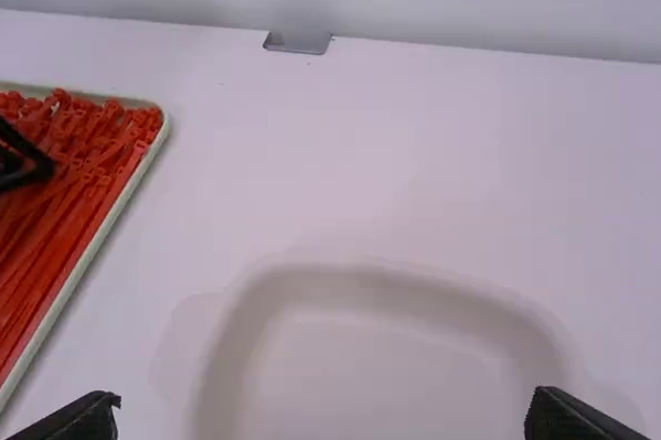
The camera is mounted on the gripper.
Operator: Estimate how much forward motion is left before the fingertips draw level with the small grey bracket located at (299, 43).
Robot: Approx. 0.411 m.
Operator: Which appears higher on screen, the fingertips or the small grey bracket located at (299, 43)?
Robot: In the image, the small grey bracket located at (299, 43) appears higher than the fingertips.
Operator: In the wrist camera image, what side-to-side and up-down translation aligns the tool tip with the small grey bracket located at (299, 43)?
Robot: The offset is 0.025 m left and 0.075 m up.
